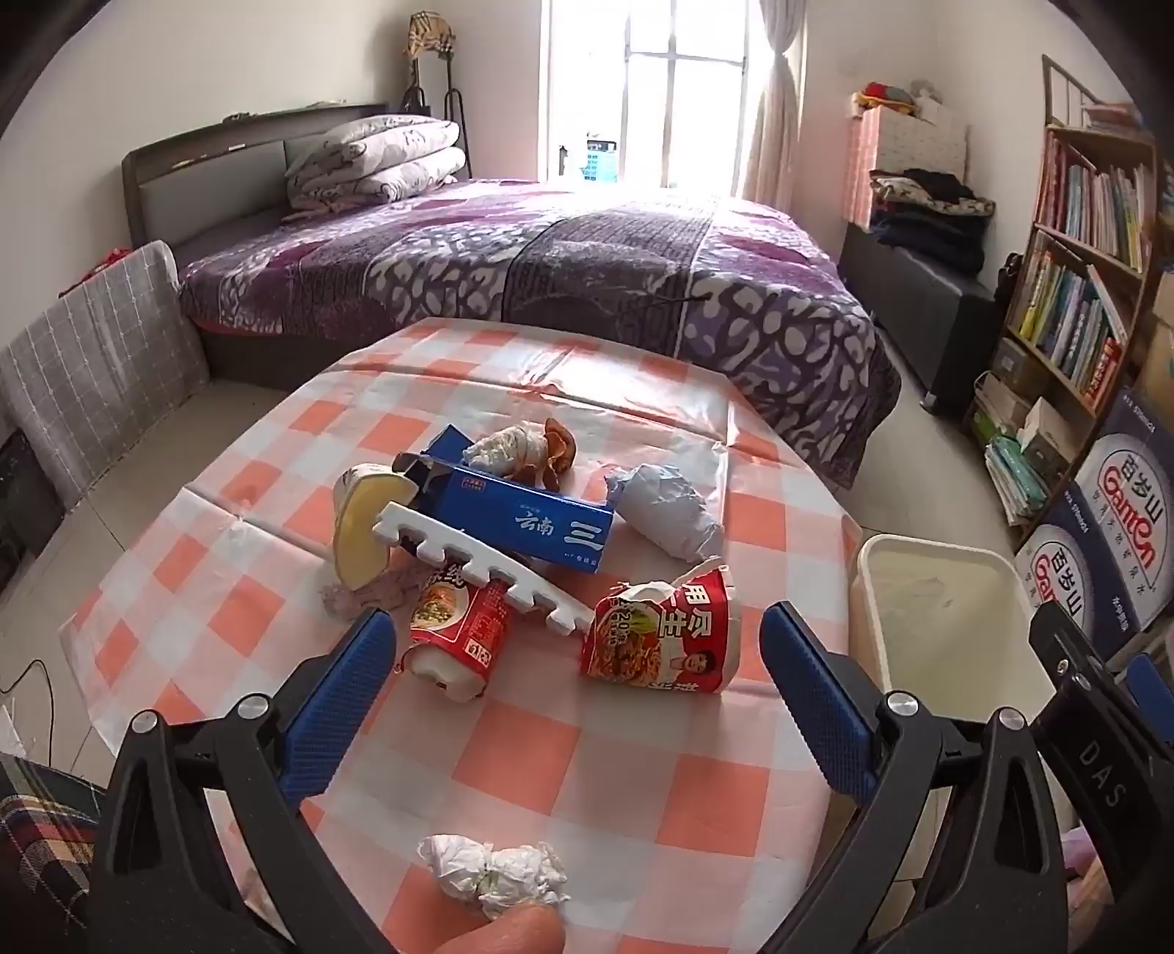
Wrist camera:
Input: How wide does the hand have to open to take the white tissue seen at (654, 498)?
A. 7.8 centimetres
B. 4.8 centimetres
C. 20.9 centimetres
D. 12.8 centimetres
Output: B
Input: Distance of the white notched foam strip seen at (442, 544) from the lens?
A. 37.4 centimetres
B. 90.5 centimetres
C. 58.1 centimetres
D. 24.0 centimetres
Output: D
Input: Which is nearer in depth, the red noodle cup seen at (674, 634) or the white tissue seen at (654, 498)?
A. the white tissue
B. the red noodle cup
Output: B
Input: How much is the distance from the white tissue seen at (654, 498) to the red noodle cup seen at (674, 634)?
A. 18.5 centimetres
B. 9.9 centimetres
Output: B
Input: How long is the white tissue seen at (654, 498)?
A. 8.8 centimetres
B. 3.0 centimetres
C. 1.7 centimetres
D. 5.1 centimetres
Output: A
